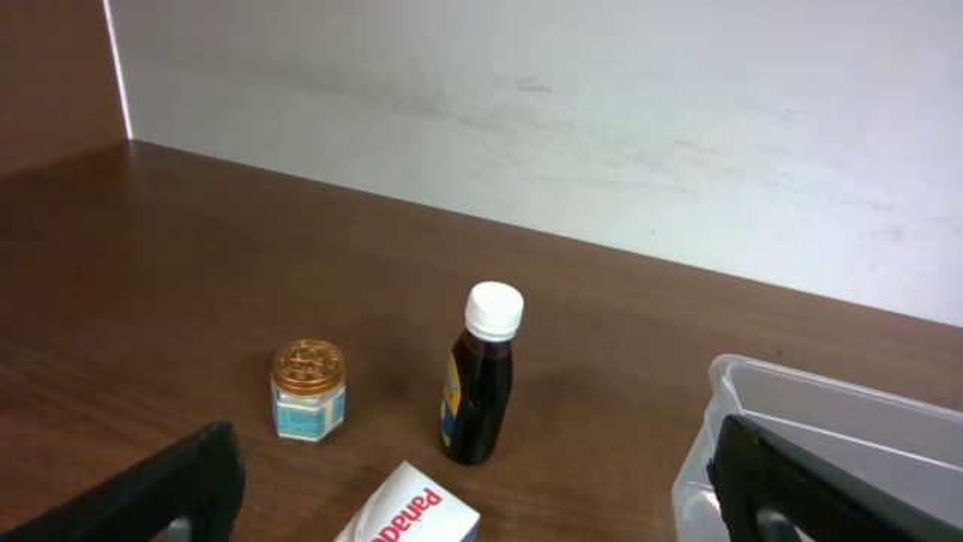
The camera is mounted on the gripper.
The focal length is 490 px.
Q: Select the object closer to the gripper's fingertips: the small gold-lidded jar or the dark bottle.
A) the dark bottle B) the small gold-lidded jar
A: A)
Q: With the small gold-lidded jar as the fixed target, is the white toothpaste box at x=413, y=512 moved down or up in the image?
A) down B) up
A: B)
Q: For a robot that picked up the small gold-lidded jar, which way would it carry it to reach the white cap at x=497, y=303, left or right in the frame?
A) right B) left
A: A)
